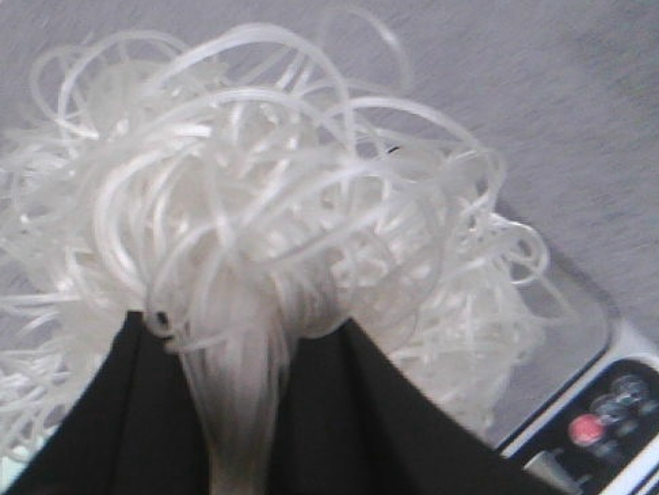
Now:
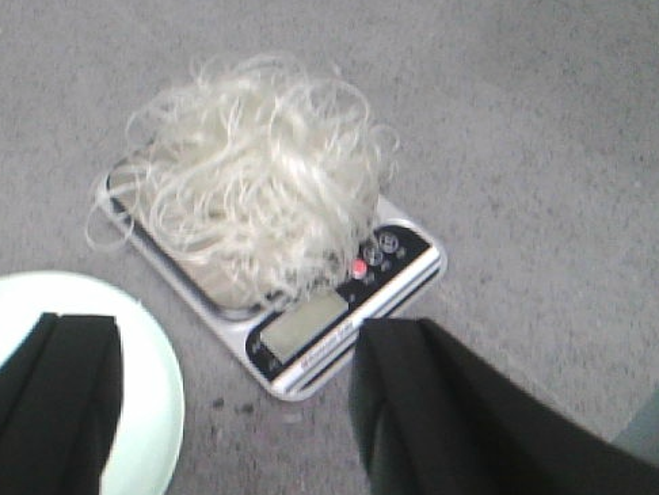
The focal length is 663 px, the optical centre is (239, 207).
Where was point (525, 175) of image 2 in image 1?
out of view
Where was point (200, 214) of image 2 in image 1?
hidden
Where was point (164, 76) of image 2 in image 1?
hidden
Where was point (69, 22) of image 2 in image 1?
[174, 28]
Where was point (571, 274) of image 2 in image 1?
out of view
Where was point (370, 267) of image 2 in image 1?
[609, 430]
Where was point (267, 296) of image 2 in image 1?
hidden
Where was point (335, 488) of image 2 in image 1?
out of view
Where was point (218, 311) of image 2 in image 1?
hidden
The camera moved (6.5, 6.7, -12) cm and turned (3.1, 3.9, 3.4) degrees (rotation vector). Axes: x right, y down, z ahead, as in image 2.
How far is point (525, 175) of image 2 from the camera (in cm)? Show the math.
In image 1: out of view, so can't triangulate
Estimated depth: about 48.4 cm
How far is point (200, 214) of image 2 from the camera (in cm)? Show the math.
In image 1: hidden, so can't triangulate
Estimated depth: about 38.8 cm
